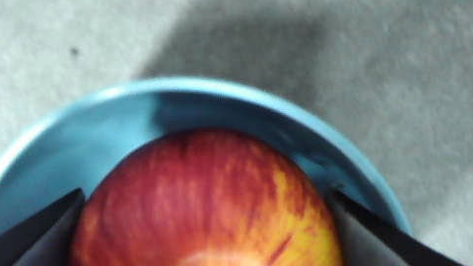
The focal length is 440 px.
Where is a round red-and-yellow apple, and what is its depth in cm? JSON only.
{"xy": [206, 222], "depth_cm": 9.5}
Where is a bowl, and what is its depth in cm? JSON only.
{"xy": [73, 148], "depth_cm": 13.4}
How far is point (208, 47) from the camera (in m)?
0.153
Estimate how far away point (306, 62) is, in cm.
15.1
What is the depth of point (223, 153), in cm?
10.5
